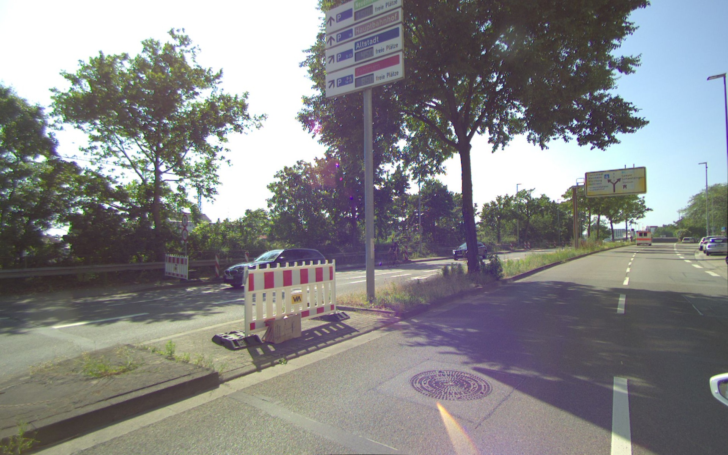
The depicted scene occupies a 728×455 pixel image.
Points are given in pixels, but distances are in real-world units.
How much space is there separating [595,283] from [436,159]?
818 cm

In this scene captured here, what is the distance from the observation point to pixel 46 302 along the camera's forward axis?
35.7ft

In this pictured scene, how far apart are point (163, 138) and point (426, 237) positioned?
1078 inches

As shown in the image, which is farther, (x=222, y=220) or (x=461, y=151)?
(x=222, y=220)

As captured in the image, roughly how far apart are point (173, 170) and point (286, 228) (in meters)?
10.2

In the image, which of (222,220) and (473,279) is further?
(222,220)

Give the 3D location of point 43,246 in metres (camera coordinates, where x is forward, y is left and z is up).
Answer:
(14.99, 12.98, -0.63)

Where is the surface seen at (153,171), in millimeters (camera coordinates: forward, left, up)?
(19086, 10894, 2889)

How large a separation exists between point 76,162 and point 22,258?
233 inches

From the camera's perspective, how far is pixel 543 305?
8.16 metres

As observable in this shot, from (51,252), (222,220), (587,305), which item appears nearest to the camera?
(587,305)

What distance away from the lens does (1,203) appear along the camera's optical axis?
14.8 meters

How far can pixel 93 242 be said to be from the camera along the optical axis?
52.2ft

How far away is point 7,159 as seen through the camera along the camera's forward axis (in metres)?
16.0

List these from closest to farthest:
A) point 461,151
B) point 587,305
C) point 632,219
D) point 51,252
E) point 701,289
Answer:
point 587,305 < point 701,289 < point 461,151 < point 51,252 < point 632,219

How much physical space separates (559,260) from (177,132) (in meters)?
23.7

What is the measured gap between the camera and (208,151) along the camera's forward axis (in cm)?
2253

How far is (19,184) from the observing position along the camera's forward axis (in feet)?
50.9

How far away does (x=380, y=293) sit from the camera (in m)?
8.87

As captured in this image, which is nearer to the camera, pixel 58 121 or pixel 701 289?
pixel 701 289

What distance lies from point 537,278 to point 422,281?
462 cm

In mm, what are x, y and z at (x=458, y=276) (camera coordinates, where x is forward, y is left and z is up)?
(12041, -2965, -1426)

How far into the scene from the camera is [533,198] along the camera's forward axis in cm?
6569
